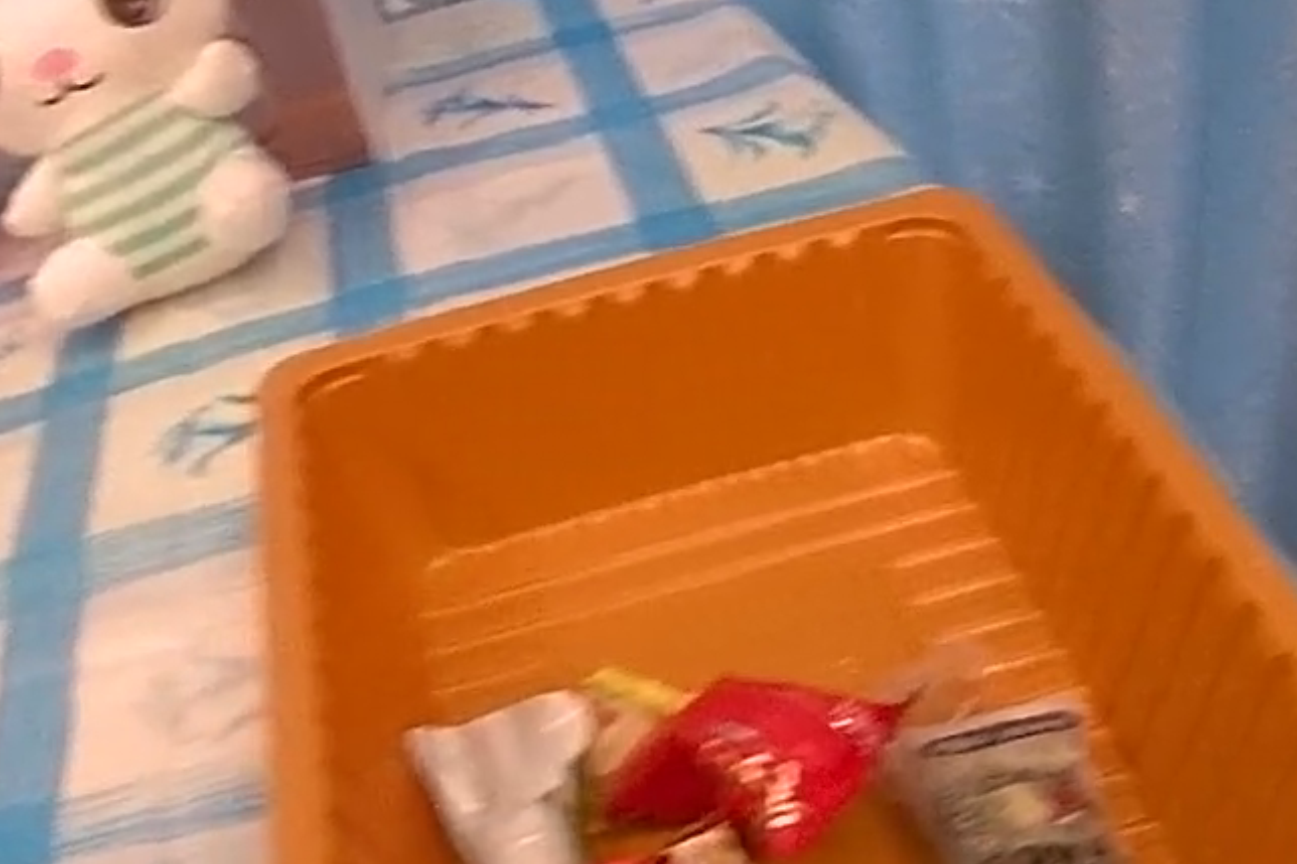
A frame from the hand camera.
Tell me the distance from the camera to the orange tray. I need it in cm.
The orange tray has a depth from the camera of 43.6 centimetres.

Tell me the distance from the camera to the red snack packet near <766, 758>. I need it in cm.
The red snack packet near <766, 758> has a depth from the camera of 32.2 centimetres.

Tell me the distance from the camera to the white bunny plush. I need it in cm.
The white bunny plush has a depth from the camera of 53.8 centimetres.

Between the orange tray near <822, 448> and the white bunny plush near <95, 57>, how far is it? I need it in cm.
Measured in 3D, the distance from the white bunny plush near <95, 57> to the orange tray near <822, 448> is 31.4 centimetres.

How broad is the red snack packet near <766, 758>? I need it in cm.
The red snack packet near <766, 758> is roughly 3.3 centimetres across.

